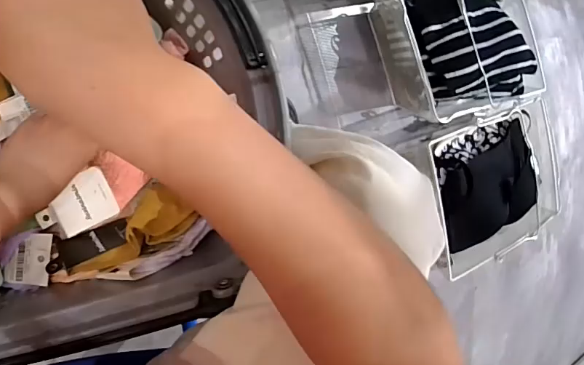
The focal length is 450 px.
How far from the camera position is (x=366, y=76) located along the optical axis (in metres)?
0.807

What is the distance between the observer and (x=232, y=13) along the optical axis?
347 mm

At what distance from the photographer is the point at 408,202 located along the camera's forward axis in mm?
274

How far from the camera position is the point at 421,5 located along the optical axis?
72.6cm

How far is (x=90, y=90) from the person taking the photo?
0.522 ft

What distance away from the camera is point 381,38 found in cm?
78.2

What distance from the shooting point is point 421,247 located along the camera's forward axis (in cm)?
27.3
